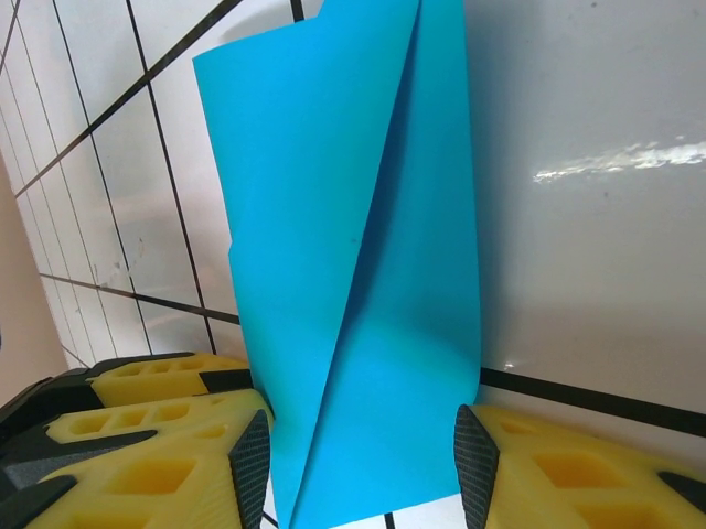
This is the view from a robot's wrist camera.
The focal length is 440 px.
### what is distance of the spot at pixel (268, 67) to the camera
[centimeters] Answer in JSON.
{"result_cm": 10.1}

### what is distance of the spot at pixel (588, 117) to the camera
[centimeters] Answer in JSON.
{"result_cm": 6.6}

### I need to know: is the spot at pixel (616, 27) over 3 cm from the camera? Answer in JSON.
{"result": true}

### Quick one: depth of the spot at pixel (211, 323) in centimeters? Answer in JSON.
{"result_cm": 19.2}

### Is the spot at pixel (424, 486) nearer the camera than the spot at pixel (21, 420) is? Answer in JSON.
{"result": true}

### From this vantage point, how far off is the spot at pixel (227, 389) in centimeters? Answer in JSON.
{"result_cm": 16.6}

